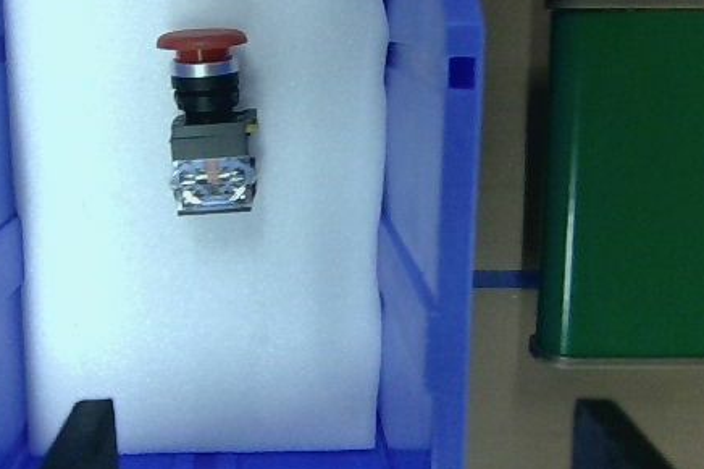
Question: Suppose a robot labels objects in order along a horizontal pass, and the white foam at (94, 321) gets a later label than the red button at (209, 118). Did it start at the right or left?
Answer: right

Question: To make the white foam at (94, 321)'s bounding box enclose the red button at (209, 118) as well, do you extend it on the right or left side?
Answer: right

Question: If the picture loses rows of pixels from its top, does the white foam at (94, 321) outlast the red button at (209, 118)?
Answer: yes

